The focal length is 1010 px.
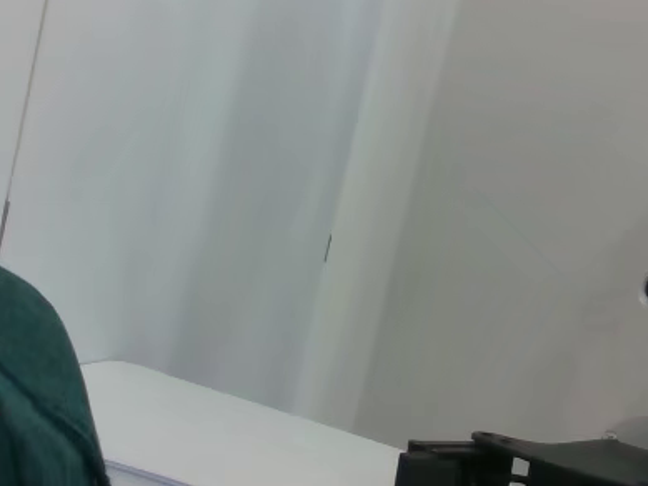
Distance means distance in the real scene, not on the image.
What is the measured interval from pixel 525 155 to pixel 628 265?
0.736 feet

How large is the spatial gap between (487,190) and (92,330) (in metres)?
0.872

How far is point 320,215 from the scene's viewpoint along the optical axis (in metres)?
1.297

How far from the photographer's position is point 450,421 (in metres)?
1.614

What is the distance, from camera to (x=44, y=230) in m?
0.782

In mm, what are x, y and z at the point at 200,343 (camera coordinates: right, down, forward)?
(-132, 109, 1081)

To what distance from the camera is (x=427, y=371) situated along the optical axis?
5.328 ft

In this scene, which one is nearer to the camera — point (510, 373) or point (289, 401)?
point (289, 401)

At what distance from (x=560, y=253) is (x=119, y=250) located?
88.4cm

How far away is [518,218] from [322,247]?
0.406 m

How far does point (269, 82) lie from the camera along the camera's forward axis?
3.510 ft

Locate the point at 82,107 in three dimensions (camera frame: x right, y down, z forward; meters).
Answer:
(-0.189, -0.107, 0.785)

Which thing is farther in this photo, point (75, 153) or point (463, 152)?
point (463, 152)

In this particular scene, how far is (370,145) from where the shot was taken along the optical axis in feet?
4.607

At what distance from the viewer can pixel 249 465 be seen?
0.738 meters

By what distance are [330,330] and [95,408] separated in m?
0.689

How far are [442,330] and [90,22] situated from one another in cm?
97.6

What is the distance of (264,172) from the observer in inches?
43.76

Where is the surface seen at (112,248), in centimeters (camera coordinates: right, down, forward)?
(-18.5, 0.5, 87.6)

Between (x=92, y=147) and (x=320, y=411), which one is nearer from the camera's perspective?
(x=92, y=147)

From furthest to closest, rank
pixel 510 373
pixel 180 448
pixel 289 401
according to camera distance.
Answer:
1. pixel 510 373
2. pixel 289 401
3. pixel 180 448

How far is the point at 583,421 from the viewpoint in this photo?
1572mm

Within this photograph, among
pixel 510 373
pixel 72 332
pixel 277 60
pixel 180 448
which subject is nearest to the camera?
pixel 180 448
